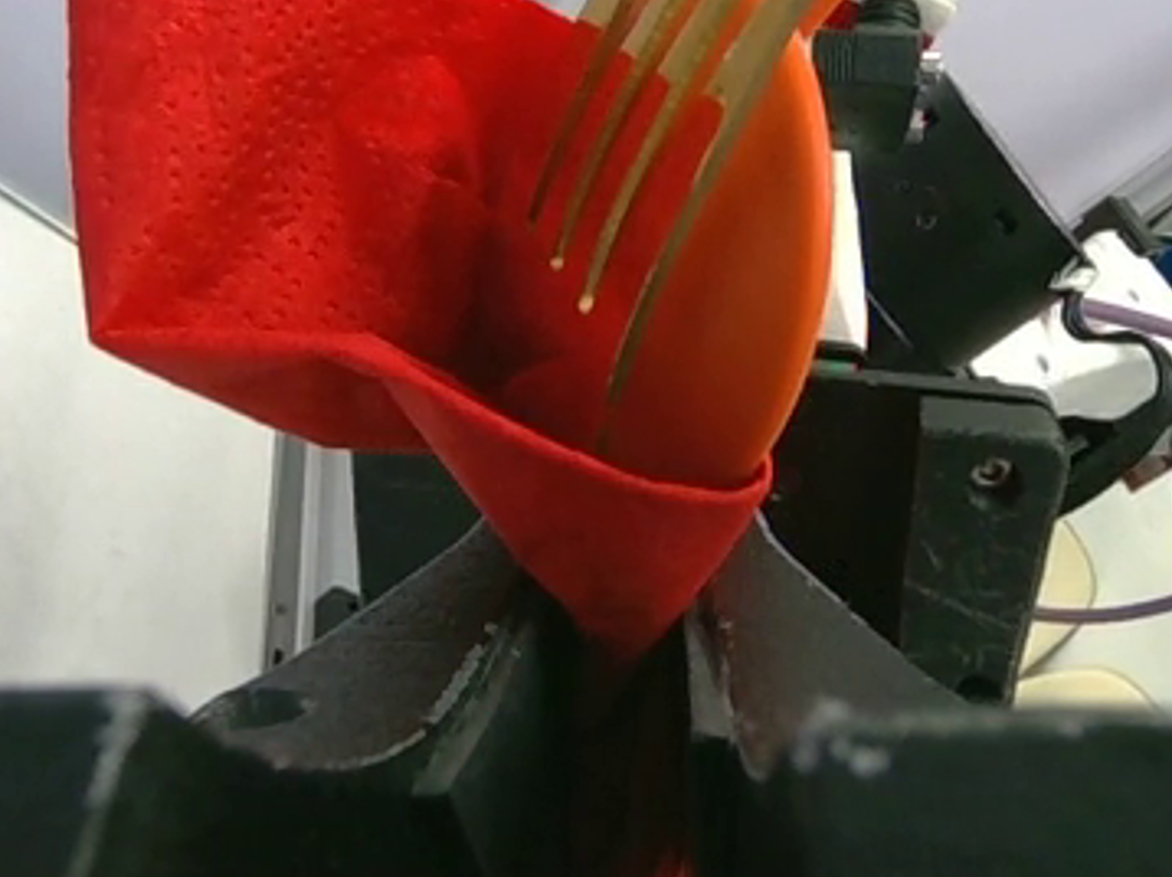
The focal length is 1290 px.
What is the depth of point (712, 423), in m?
0.10
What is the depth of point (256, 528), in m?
0.61
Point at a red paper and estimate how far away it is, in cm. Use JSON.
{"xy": [312, 109], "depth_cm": 10.6}
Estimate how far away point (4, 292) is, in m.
0.57
